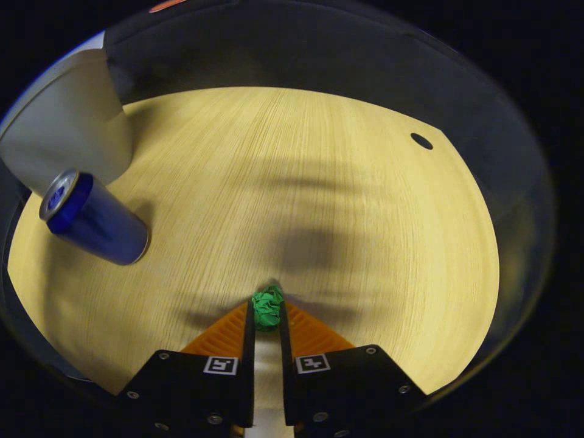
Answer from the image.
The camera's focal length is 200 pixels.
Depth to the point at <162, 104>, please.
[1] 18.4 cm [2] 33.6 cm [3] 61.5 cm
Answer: 2
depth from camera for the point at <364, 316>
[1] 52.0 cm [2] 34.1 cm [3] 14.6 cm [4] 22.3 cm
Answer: 3
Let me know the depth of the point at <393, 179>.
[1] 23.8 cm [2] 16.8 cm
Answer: 1
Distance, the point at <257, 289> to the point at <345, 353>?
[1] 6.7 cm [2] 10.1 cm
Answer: 2
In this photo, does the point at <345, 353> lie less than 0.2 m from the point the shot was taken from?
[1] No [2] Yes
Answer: 2
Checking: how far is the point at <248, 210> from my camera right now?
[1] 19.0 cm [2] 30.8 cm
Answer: 1
